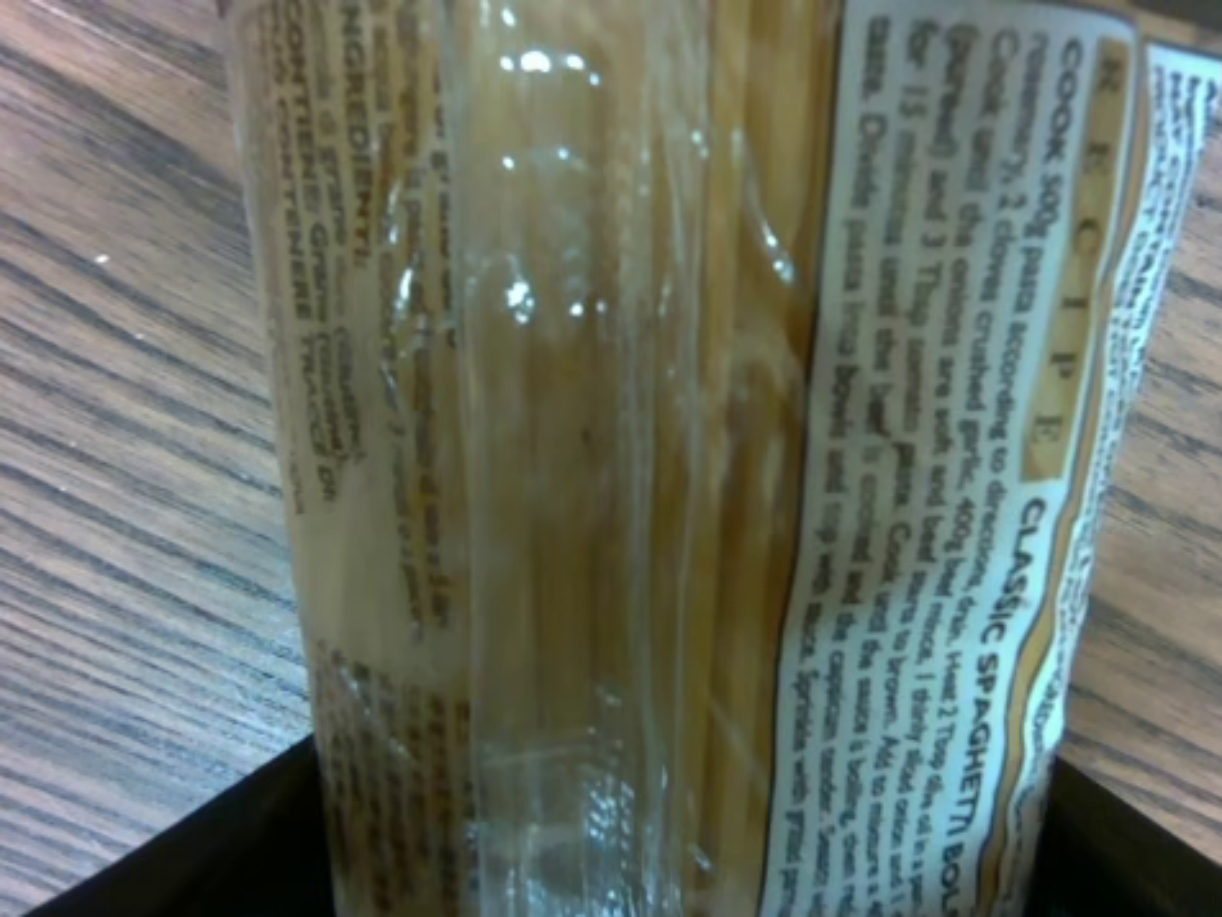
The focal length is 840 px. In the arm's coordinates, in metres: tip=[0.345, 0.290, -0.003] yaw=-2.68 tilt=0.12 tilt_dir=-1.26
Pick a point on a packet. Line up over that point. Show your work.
Packet: pixel (717, 258)
Spot straight below the gripper: (676, 764)
Error right in the picture ≈ 0.003 m
Error up in the picture ≈ 0.057 m
Picture right, in the arm's axes = (cos(yaw), sin(yaw)) = (cos(-2.68), sin(-2.68)) = (-0.895, -0.445)
Picture up, in the arm's axes = (-sin(yaw), cos(yaw)) = (0.445, -0.895)
Move = error right × picture right + error up × picture up = 0.003 × (-0.895, -0.445) + 0.057 × (0.445, -0.895) = (0.023, -0.052) m
New position = tip + move = (0.345, 0.290) + (0.023, -0.052) = (0.368, 0.238) m
Length of the move = √(0.023² + (-0.052)²) = 0.057 m
Lined up already (within 0.02 m)? 0.057 ≥ 0.02, so no
